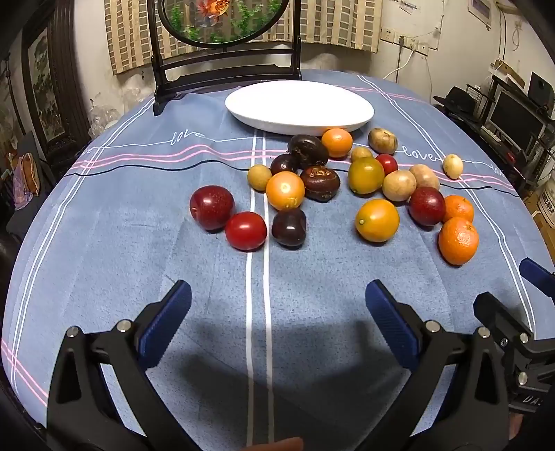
<question>Measure the straight-line distance from the blue tablecloth at 104,264 to the white plate at 243,104. Round it.</question>
<answer>34 cm.</answer>
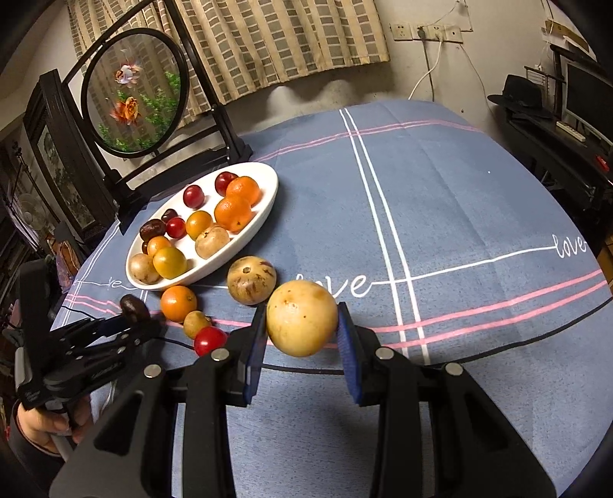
<question>Measure the straight-line distance from the round pale yellow fruit at 302,323 to the point at 379,209. Round it.</question>
<answer>16 cm.</answer>
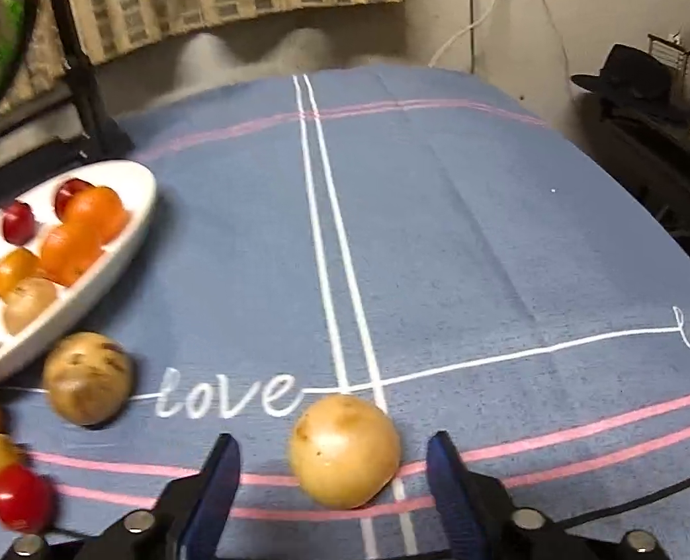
<question>Measure the straight-line distance from the point at 548,467 to the point at 208,116. Round it.</question>
<answer>46 cm.</answer>
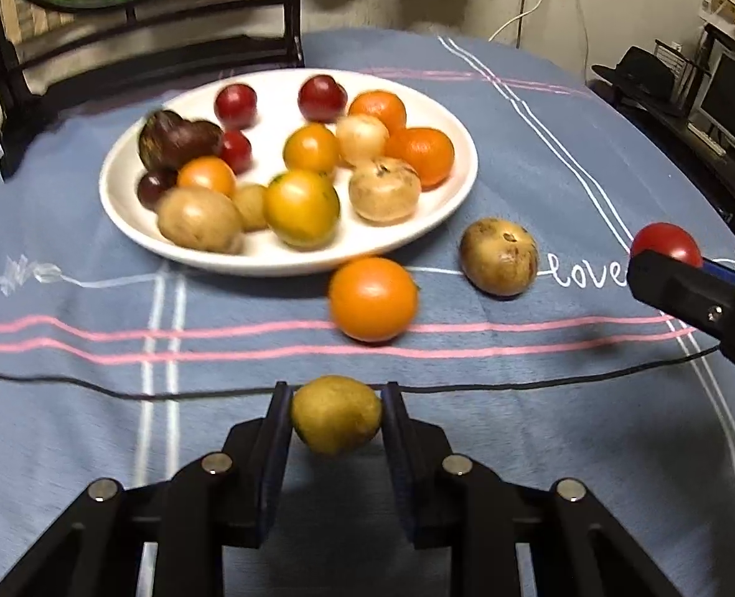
<question>Measure the straight-line distance from the brown speckled fruit at 498,256 to the small yellow-green fruit at 337,413. Round it.</question>
<answer>12 cm.</answer>
